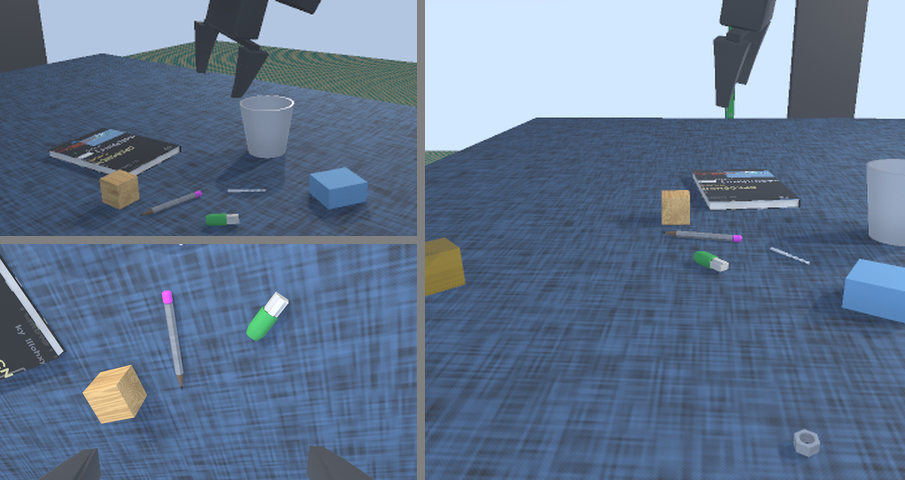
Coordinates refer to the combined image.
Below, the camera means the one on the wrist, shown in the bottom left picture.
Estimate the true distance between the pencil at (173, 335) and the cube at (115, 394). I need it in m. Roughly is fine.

~0.07 metres

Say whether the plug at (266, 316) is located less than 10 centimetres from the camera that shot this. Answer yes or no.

no

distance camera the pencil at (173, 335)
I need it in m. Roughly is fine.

The depth is 0.28 metres.

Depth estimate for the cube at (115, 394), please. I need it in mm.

The camera is 288 millimetres from the cube at (115, 394).

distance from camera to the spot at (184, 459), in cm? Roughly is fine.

Somewhere near 37 centimetres.

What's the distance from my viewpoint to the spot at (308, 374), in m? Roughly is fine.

Close to 0.29 metres.

